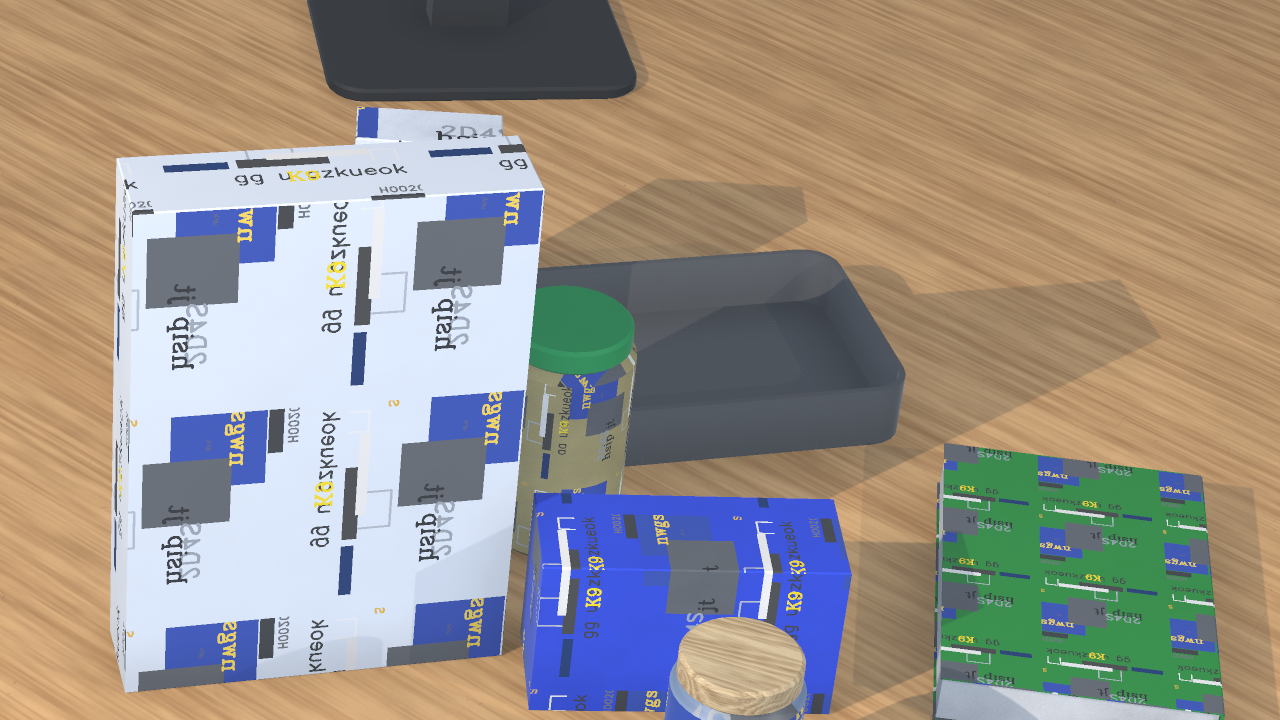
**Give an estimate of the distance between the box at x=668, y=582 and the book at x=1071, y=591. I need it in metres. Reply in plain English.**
roughly 0.26 m

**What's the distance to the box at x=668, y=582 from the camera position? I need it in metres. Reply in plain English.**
It's 1.78 m away.

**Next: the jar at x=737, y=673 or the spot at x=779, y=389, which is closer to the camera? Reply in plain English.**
The closer one is the jar at x=737, y=673.

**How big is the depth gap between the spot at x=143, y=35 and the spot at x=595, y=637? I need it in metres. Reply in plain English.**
Close to 0.61 m.

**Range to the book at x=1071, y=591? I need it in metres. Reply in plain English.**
Estimated at 1.90 m.

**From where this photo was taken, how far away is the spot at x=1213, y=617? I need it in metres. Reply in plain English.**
That's 1.90 m.

